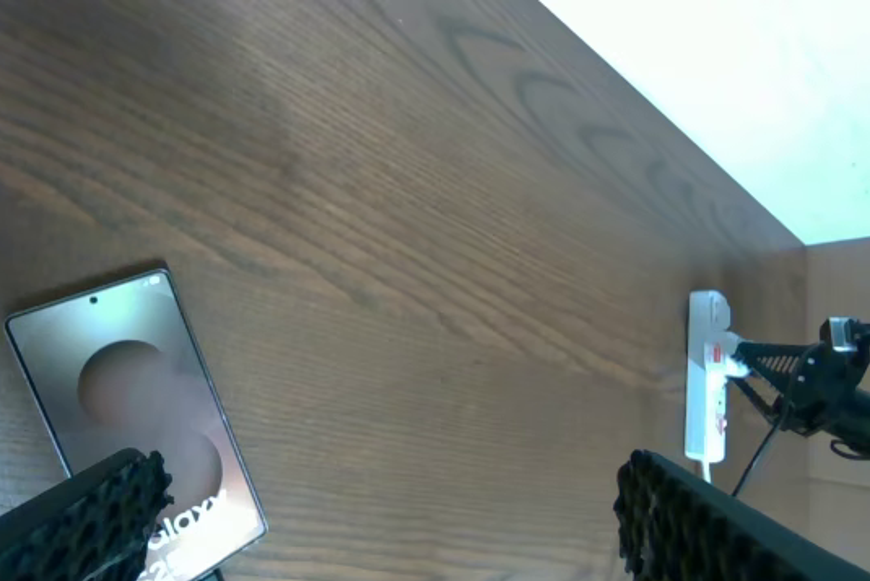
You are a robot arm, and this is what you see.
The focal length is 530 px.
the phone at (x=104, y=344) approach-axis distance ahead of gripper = 157 mm
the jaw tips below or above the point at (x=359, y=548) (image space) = Above
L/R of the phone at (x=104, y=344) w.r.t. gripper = Left
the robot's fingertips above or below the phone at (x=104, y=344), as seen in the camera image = Below
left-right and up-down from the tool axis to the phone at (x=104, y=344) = 146 mm left and 68 mm down
